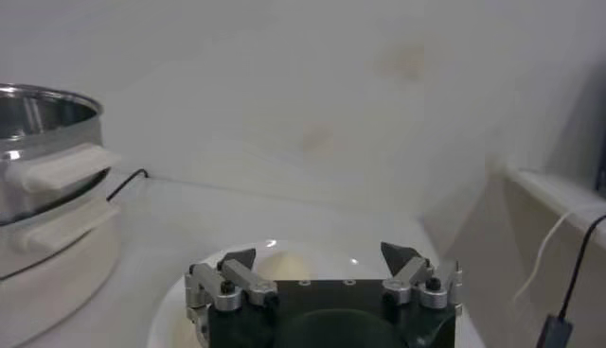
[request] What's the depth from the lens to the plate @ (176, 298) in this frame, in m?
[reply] The camera is 0.396 m from the plate @ (176, 298).
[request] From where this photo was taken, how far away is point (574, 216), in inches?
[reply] Looks like 21.3 in.
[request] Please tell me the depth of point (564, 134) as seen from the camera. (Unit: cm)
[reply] 59.0 cm, roughly.
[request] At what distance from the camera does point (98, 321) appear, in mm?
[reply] It's 369 mm away.
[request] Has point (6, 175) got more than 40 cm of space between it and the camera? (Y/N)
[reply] N
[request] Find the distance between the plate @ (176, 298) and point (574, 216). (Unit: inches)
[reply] ~25.9 in
